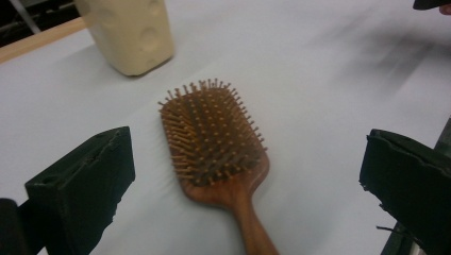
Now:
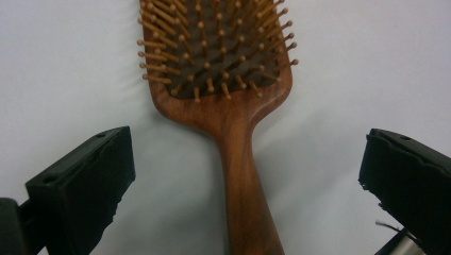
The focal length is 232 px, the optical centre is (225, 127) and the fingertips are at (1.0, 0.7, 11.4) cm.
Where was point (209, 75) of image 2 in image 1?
[215, 168]
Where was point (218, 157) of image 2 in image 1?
[233, 221]
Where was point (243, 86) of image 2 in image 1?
[238, 169]
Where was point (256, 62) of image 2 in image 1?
[243, 153]
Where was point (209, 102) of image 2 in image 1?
[219, 185]
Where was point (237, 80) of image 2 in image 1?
[234, 166]
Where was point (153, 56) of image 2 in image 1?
[180, 163]
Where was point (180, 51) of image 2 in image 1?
[196, 157]
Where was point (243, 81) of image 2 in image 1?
[237, 166]
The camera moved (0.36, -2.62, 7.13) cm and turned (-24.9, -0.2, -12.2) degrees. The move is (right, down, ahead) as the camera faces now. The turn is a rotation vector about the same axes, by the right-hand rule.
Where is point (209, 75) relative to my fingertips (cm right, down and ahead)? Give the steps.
Match in image 1: (215, 168)
Lens distortion: small
With the camera's turn undone = (215, 168) rotated by (24.9, 0.2, 12.2) degrees = (218, 63)
Disparity in y = 63 − 75 = -12 px
Pixels from centre = 63 − 127 = -64 px
Depth = (focal length × move down − pixels from centre × move ahead) ÷ disparity = (232 × (-2.62) − (-64) × 7.13) ÷ (-12) = (-607.84 − (-456.32)) ÷ (-12) = -151.52 ÷ (-12) = 12.6 cm
Right of the camera = (x − centre x) × depth ÷ focal length = (209 − 225) × 12.6 ÷ 232 = -0.9 cm
Down from the camera = (y − centre y) × depth ÷ focal length = (75 − 127) × 12.6 ÷ 232 = -2.8 cm
Offset = (right, down, depth) − fingertips = (-0.9, -2.8, 12.6) − (1.0, 0.7, 11.4) = (-1.9, -3.5, 1.2) cm
Would closing now pinch that exact spot? no
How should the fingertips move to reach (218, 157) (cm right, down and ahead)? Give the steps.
Match in image 1: (233, 221)
Lens distortion: small
With the camera's turn undone = (233, 221) rotated by (24.9, 0.2, 12.2) degrees = (225, 116)
Disparity in y = 116 − 157 = -41 px
Pixels from centre = 116 − 127 = -11 px
Depth = (focal length × move down − pixels from centre × move ahead) ÷ disparity = (232 × (-2.62) − (-11) × 7.13) ÷ (-41) = (-607.84 − (-78.43)) ÷ (-41) = -529.41 ÷ (-41) = 12.9 cm
Right of the camera = (x − centre x) × depth ÷ focal length = (218 − 225) × 12.9 ÷ 232 = -0.4 cm
Down from the camera = (y − centre y) × depth ÷ focal length = (157 − 127) × 12.9 ÷ 232 = 1.7 cm
Offset = (right, down, depth) − fingertips = (-0.4, 1.7, 12.9) − (1.0, 0.7, 11.4) = (-1.4, 1.0, 1.5) cm
Would closing now pinch that exact spot? maybe
